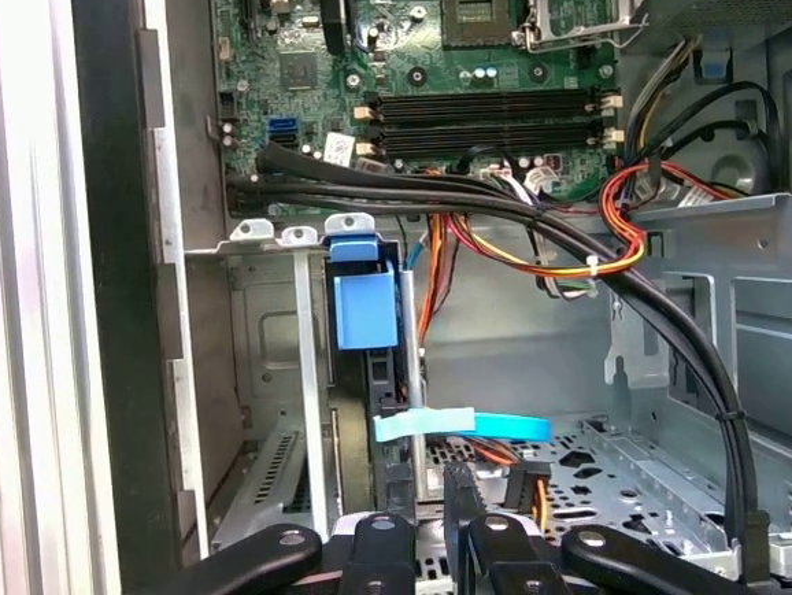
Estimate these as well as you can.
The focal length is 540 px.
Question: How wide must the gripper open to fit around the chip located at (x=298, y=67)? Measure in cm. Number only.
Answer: 2.2

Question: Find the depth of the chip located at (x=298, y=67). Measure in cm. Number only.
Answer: 32.3

